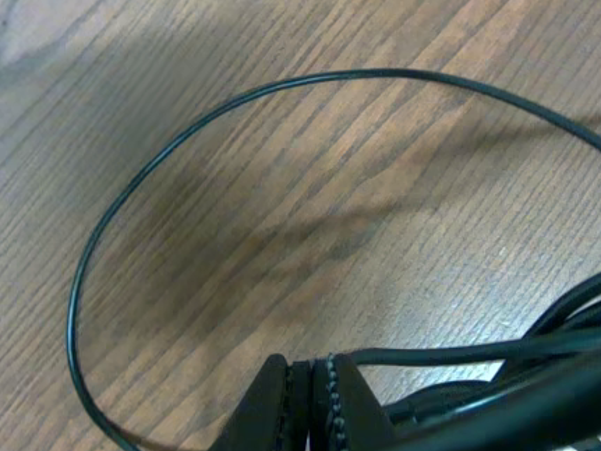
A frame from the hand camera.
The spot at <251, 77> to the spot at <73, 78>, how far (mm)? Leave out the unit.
110
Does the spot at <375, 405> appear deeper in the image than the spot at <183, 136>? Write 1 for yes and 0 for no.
0
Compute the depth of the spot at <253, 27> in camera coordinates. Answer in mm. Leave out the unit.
249
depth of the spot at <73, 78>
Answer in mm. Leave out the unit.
267
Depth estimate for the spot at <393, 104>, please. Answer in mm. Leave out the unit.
226
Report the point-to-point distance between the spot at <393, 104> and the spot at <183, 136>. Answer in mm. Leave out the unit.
113
